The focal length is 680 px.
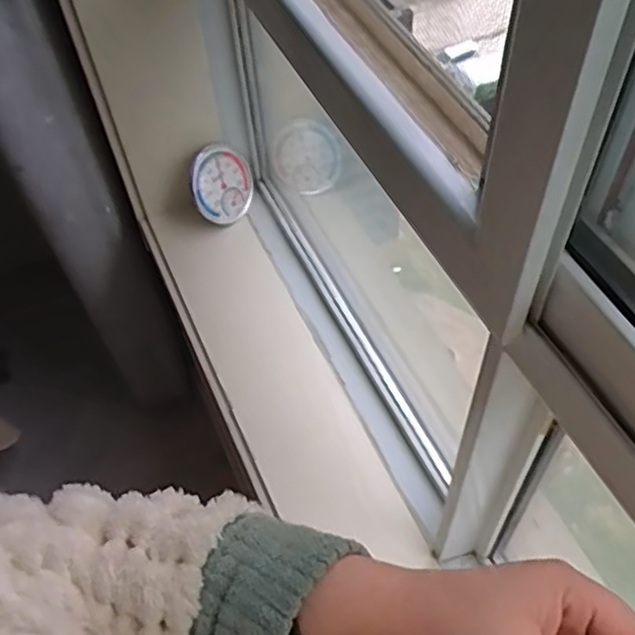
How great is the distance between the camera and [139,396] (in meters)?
1.921

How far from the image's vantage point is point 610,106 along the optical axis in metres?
0.287

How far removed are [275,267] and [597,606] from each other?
37.87 inches

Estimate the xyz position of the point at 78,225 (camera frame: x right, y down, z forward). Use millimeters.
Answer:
(-397, -153, 1169)

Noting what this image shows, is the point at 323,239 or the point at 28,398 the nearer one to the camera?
the point at 323,239

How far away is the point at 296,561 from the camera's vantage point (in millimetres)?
330

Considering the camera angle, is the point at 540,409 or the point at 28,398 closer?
the point at 540,409

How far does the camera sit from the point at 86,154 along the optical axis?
110.2cm

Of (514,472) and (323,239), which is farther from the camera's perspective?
(323,239)

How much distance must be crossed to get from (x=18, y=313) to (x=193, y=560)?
1.460 m

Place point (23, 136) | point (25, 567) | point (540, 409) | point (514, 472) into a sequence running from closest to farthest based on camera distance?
point (25, 567) < point (540, 409) < point (514, 472) < point (23, 136)

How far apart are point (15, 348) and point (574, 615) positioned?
1.686m

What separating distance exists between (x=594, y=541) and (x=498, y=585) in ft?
1.913

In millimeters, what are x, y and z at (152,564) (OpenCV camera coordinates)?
(-82, 123, 339)

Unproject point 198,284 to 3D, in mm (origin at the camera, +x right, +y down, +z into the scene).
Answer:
(-235, -65, 1368)

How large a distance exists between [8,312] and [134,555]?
1.449 m

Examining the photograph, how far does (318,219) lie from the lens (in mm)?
1226

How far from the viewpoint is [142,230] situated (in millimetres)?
1249

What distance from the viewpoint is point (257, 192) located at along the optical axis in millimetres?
1200

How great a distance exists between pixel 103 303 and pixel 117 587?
4.036ft

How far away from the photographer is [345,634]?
315mm

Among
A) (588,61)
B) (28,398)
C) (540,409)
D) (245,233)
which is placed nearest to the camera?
(588,61)

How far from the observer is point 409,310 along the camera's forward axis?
1090 millimetres
